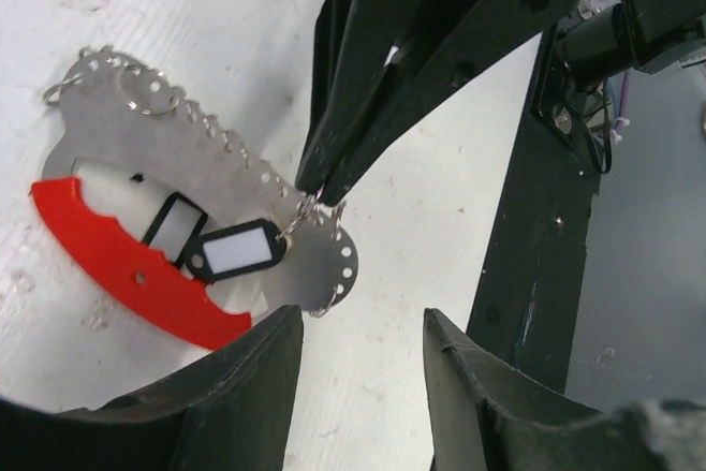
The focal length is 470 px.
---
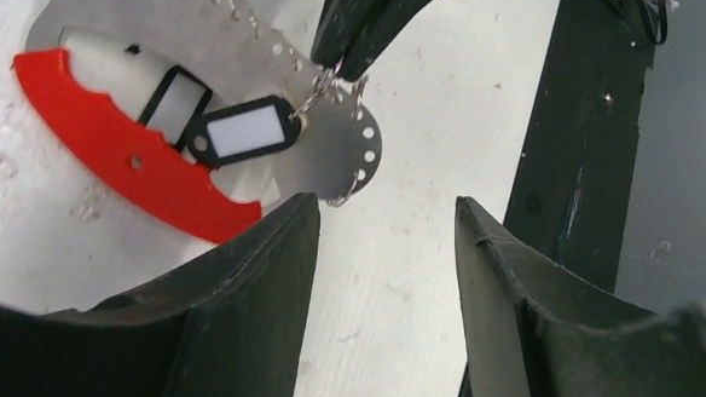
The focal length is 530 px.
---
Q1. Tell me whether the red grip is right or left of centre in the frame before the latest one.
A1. left

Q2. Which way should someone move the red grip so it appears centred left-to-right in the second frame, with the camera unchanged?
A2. right

